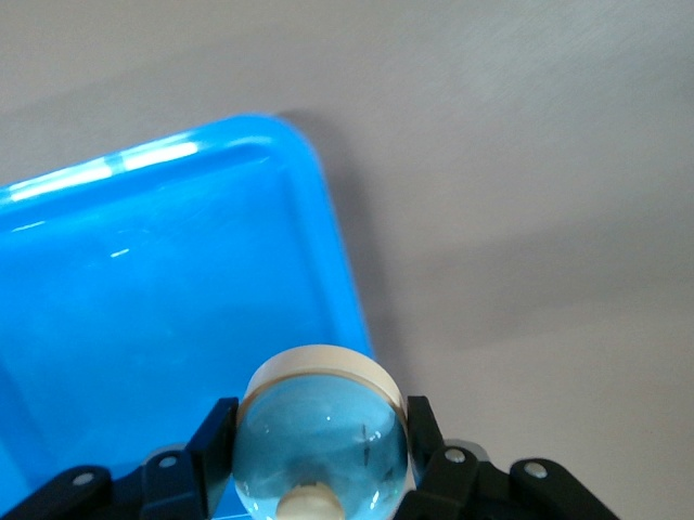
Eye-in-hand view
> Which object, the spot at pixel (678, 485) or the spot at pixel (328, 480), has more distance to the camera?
the spot at pixel (678, 485)
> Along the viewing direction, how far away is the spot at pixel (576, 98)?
22.2 centimetres
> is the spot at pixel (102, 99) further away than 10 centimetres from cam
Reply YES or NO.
YES
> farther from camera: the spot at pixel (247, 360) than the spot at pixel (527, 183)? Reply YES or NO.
YES
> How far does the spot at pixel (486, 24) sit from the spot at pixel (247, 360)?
24.4 centimetres
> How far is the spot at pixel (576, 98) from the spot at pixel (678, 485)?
27.2 centimetres
